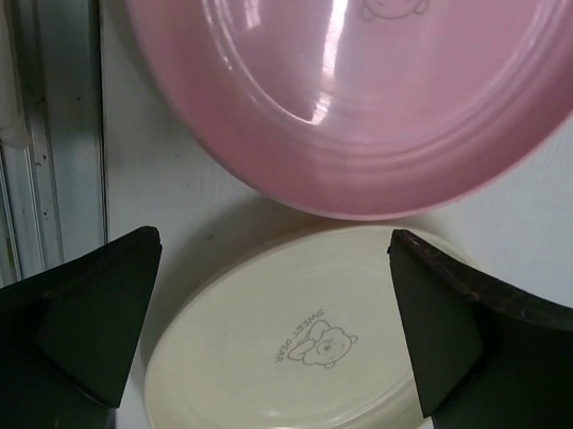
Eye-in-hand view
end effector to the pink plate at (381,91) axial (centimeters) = 7
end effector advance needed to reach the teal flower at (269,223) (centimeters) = Not found
